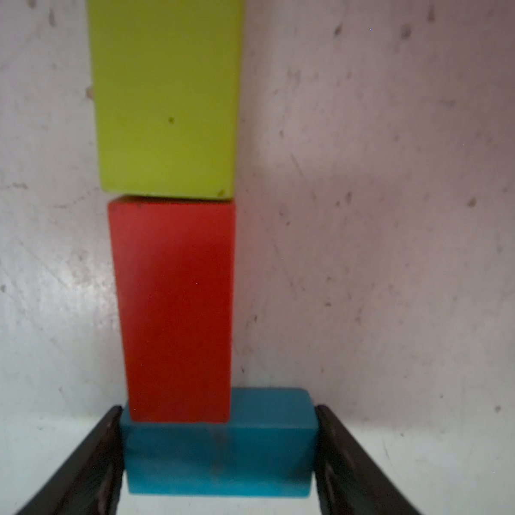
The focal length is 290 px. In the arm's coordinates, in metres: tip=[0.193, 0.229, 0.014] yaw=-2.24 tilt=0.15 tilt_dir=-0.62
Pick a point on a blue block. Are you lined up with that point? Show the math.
Blue block: pixel (216, 464)
Where the gripper would land: (226, 421)
Error right in the image ≈ -0.002 m
Error up in the image ≈ -0.007 m
Image right, in the arm's axes = (cos(yaw), sin(yaw)) = (cos(-2.24), sin(-2.24)) = (-0.620, -0.784)
Image up, in the arm's axes = (-sin(yaw), cos(yaw)) = (0.784, -0.620)
Move = error right * image right + error up * image up = -0.002 * (-0.620, -0.784) + (-0.007) * (0.784, -0.620) = (-0.004, 0.006) m
Goal = tip + move = (0.193, 0.229) + (-0.004, 0.006) = (0.189, 0.235) m
Length of the move = sqrt((-0.004)^2 + 0.006^2) = 0.007 m
Lined up (within 0.02 m)? 0.007 < 0.02, so yes
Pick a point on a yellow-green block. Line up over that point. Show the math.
Yellow-green block: pixel (166, 98)
Where the gripper would land: (226, 421)
Error right in the image ≈ -0.012 m
Error up in the image ≈ 0.088 m
Image right, in the arm's axes = (cos(yaw), sin(yaw)) = (cos(-2.24), sin(-2.24)) = (-0.620, -0.784)
Image up, in the arm's axes = (-sin(yaw), cos(yaw)) = (0.784, -0.620)
Move = error right * image right + error up * image up = -0.012 * (-0.620, -0.784) + 0.088 * (0.784, -0.620) = (0.076, -0.045) m
Goal = tip + move = (0.193, 0.229) + (0.076, -0.045) = (0.269, 0.184) m
Length of the move = sqrt(0.076^2 + (-0.045)^2) = 0.088 m
Lined up before the move (within 0.02 m)? 0.088 >= 0.02, so no
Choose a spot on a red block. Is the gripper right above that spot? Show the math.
Red block: pixel (177, 307)
Where the gripper would land: (226, 421)
Error right in the image ≈ -0.013 m
Error up in the image ≈ 0.042 m
Image right, in the arm's axes = (cos(yaw), sin(yaw)) = (cos(-2.24), sin(-2.24)) = (-0.620, -0.784)
Image up, in the arm's axes = (-sin(yaw), cos(yaw)) = (0.784, -0.620)
Move = error right * image right + error up * image up = -0.013 * (-0.620, -0.784) + 0.042 * (0.784, -0.620) = (0.041, -0.016) m
Goal = tip + move = (0.193, 0.229) + (0.041, -0.016) = (0.234, 0.213) m
Length of the move = sqrt(0.041^2 + (-0.016)^2) = 0.044 m
Lined up (within 0.02 m)? 0.044 >= 0.02, so no
